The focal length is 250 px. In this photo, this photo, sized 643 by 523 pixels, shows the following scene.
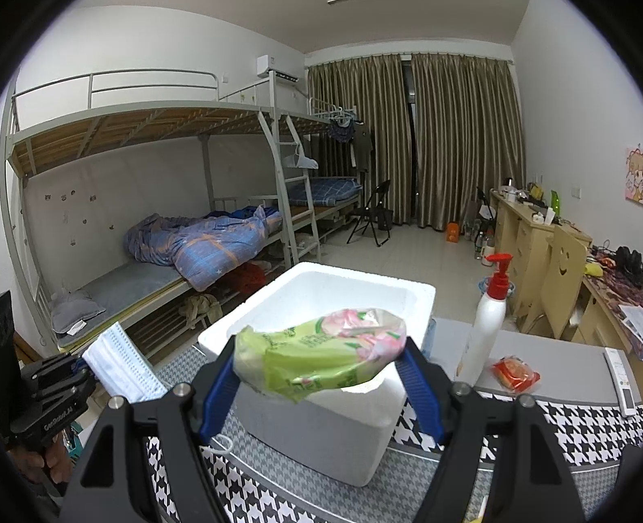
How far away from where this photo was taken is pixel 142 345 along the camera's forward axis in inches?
50.25

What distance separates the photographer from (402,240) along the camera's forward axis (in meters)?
3.06

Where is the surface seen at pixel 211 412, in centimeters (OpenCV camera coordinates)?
(-3.4, 4.6, 6.1)

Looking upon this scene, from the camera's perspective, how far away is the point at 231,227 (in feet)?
5.13

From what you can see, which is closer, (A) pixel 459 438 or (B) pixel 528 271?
(A) pixel 459 438

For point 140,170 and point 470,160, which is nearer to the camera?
point 140,170

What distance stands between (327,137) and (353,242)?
189.7cm

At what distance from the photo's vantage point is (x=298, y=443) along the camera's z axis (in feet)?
0.58

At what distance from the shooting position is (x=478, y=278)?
6.678 ft

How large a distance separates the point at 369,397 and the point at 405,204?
12.303 feet

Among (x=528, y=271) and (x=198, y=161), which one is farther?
(x=198, y=161)

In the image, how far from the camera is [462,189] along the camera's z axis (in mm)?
3055

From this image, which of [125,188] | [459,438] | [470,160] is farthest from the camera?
[470,160]

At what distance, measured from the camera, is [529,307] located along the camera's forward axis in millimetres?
1298

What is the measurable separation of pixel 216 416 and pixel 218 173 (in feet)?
9.30

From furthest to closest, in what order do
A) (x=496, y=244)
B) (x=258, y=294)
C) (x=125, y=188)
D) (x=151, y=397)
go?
1. (x=496, y=244)
2. (x=125, y=188)
3. (x=258, y=294)
4. (x=151, y=397)

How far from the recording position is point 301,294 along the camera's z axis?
30.1 centimetres

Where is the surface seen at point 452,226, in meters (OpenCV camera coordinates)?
(1.707, -0.471, 2.908)

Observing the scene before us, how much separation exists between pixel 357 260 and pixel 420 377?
2.51 meters

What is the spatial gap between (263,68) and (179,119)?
189.8 cm

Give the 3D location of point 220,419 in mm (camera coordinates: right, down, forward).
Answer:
(-34, 53, 67)

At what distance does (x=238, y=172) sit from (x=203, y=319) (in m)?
1.87

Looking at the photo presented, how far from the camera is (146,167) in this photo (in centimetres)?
171.4
